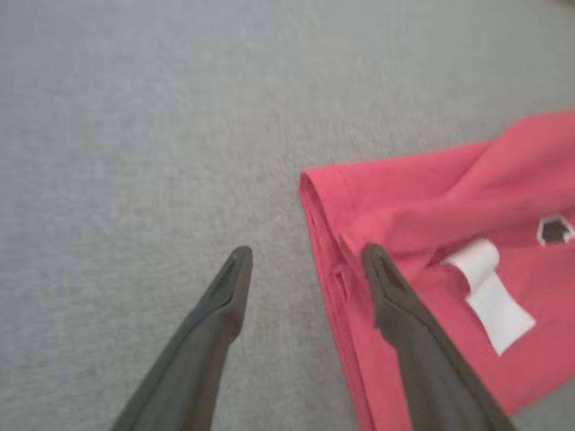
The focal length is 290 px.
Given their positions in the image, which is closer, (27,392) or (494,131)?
(27,392)

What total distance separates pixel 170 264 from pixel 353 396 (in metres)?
0.095

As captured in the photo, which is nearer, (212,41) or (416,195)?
(416,195)

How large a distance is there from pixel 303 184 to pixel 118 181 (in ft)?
0.268

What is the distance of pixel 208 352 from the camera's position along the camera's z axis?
6.7cm

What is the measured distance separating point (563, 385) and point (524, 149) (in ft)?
0.455

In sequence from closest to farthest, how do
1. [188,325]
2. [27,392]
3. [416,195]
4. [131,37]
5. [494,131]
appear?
[188,325]
[27,392]
[416,195]
[131,37]
[494,131]

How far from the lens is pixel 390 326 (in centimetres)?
7.8

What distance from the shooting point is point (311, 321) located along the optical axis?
126 mm

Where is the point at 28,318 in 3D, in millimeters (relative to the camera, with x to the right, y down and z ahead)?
(-94, 38, 107)

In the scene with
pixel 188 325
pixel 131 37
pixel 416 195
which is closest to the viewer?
pixel 188 325

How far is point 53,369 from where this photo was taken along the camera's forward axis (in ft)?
0.339

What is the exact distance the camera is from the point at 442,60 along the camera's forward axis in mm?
213

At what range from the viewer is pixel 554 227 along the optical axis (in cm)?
16.4

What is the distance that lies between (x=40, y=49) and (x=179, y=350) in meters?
0.174

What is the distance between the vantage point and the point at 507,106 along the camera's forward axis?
0.681ft

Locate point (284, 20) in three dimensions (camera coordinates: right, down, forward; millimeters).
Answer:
(-2, -128, 195)

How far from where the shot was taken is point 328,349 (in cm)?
12.4

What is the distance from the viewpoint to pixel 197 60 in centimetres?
16.7

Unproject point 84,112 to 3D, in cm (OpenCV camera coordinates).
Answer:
(-9.5, -4.8, 14.2)

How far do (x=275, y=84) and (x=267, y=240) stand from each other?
0.306 ft

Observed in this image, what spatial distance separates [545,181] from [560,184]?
12 mm

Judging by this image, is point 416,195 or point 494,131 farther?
point 494,131
